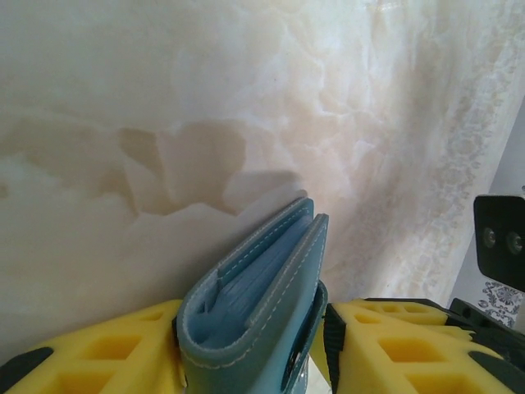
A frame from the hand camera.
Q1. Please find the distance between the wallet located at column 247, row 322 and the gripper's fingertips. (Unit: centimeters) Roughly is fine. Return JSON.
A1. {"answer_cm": 2}

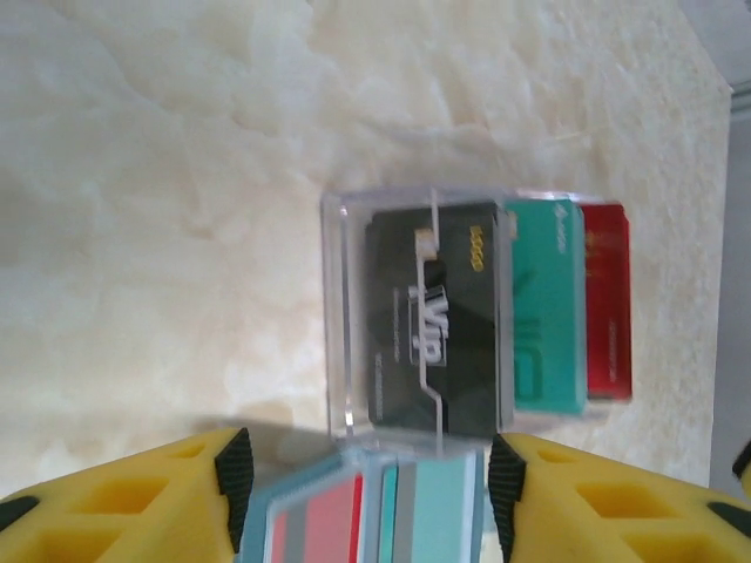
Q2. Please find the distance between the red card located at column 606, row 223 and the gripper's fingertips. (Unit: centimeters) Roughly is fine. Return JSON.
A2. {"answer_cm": 17}

